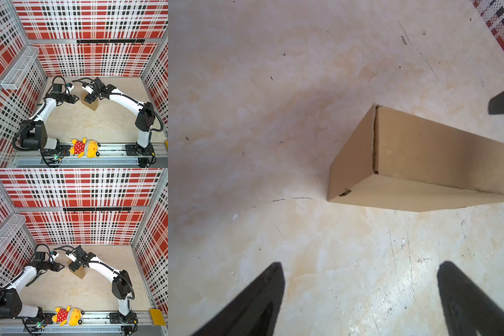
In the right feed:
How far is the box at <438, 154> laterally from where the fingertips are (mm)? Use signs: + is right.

+60

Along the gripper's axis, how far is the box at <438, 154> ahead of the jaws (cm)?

7.1

